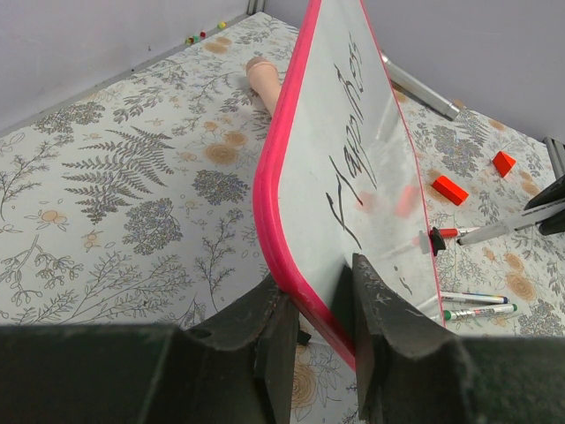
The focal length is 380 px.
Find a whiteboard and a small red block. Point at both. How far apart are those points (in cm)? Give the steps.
Whiteboard: pixel (339, 193), depth ≈ 16.3 cm
Small red block: pixel (443, 185), depth ≈ 56.2 cm
Offset in the image plane ≈ 16.9 cm
Depth offset = 56.2 − 16.3 = 39.9 cm
Distance = √(offset in the image plane² + depth offset²) = √(16.9² + 39.9²) = 43.3 cm
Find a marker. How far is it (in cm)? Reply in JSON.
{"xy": [494, 309], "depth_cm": 42.4}
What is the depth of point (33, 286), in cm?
29.3
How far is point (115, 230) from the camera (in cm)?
35.0
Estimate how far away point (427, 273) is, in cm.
30.5
